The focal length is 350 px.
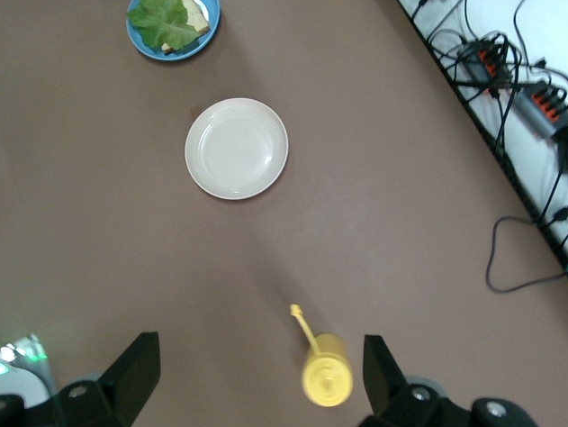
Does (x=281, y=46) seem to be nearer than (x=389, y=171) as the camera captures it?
No

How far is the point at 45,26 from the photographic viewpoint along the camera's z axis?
77.7 centimetres

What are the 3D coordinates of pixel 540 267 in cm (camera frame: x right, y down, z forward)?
(43.9, 9.2, 58.5)

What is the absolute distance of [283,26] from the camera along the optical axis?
27.93 inches

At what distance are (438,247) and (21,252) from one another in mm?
811

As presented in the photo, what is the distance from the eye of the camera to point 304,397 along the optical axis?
23.59 inches

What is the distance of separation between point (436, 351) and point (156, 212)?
1.869 ft

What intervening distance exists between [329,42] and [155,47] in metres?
0.357

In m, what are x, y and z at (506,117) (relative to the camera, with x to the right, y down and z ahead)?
(0.404, -0.174, 0.625)

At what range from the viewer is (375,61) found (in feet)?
2.219

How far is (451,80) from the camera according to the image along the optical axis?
2.137 ft

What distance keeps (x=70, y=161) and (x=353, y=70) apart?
1.979ft

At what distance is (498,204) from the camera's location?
1.996ft

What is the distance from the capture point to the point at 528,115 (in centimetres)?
59.5

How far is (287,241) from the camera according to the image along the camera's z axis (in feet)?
2.107

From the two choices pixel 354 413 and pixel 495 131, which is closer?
pixel 354 413

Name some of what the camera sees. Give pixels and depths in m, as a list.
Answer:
- mustard bottle [325,376]: 0.443 m
